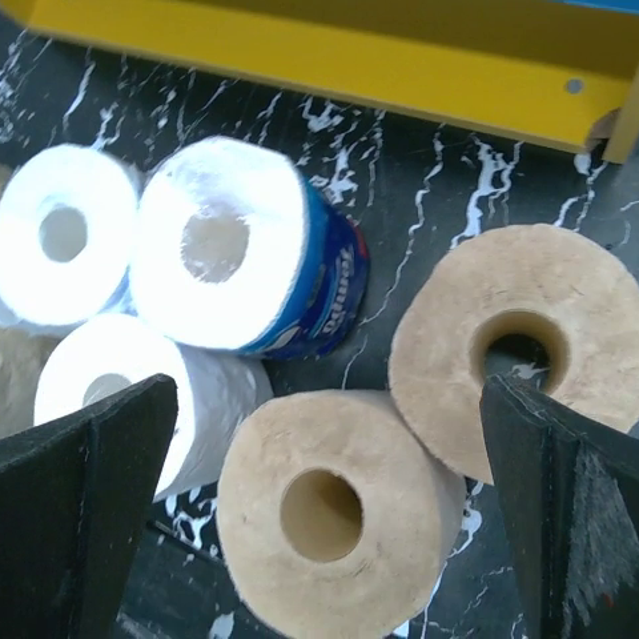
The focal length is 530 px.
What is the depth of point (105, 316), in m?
0.287
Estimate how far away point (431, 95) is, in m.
0.345
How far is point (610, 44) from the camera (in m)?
0.315
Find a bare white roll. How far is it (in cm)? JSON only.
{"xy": [67, 209], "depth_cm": 30.7}
